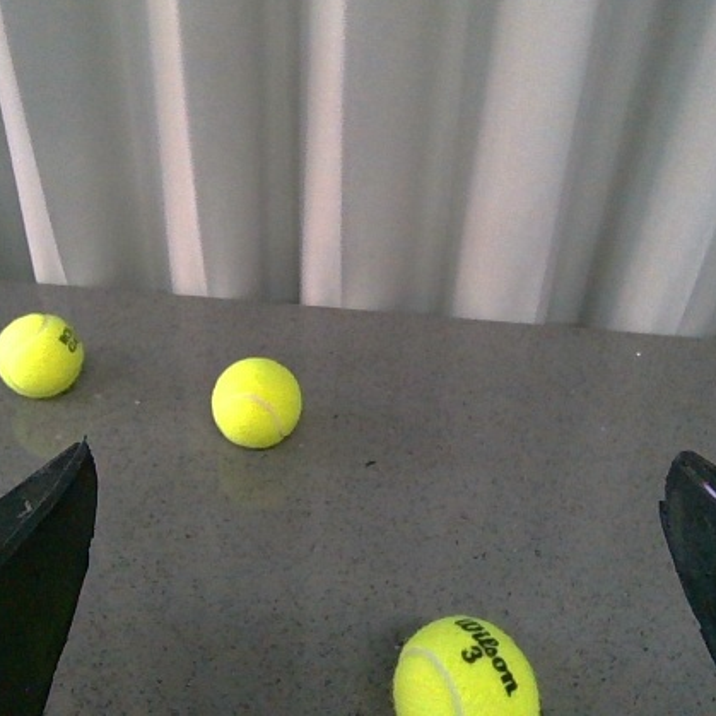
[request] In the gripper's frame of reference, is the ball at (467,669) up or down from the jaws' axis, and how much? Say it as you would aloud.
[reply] down twenty-two centimetres
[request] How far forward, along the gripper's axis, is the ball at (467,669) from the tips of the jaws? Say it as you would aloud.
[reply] eleven centimetres
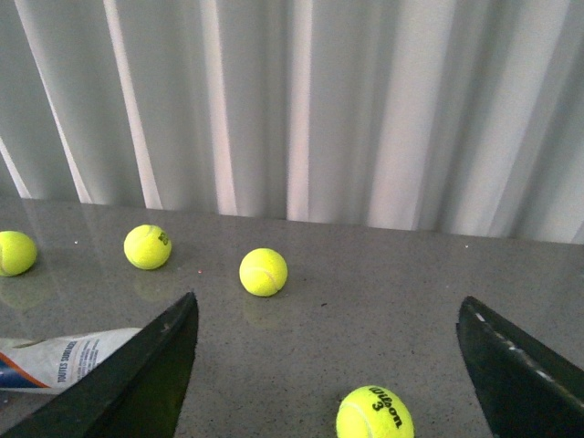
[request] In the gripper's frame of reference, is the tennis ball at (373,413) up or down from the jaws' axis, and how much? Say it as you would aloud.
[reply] down twenty-two centimetres
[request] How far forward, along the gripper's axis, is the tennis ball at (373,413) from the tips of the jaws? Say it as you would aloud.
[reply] eleven centimetres
